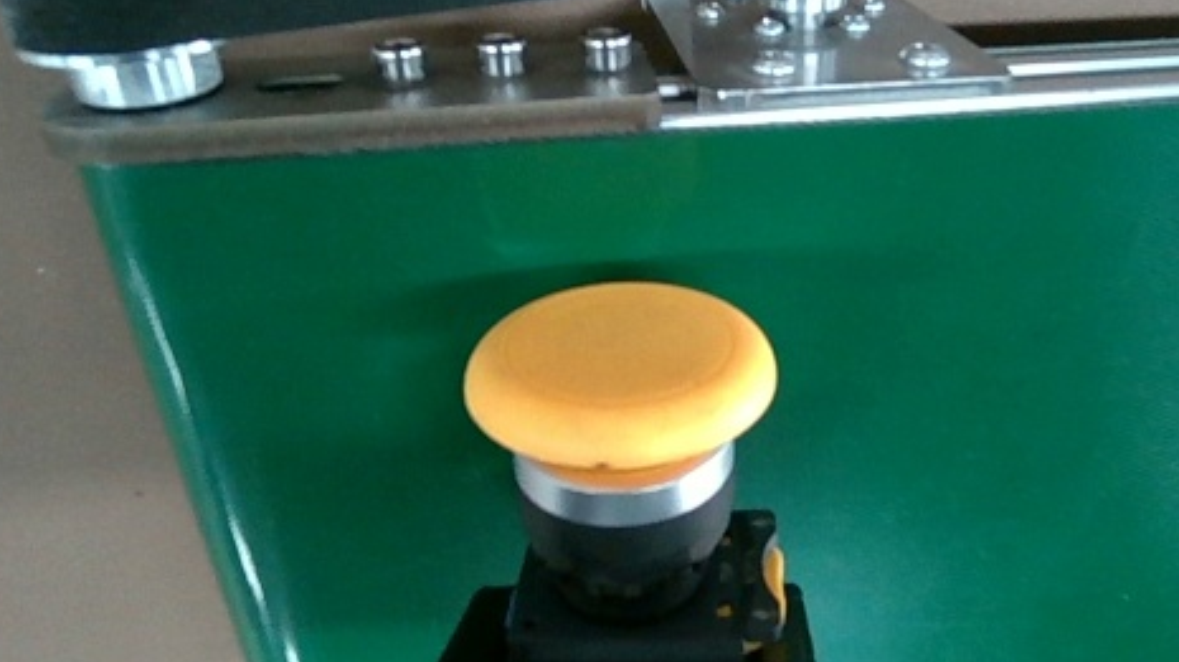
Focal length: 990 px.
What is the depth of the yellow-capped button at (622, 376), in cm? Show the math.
Physical size ≈ 3.9 cm
Edges: (467, 376), (774, 376)
Size in pixels = 774 − 467 = 307 px
Depth = focal length × physical size ÷ size in pixels = 990 × 3.9 ÷ 307 = 12.6 cm
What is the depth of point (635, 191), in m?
0.142
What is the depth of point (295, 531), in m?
0.161
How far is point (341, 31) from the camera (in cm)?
15.4
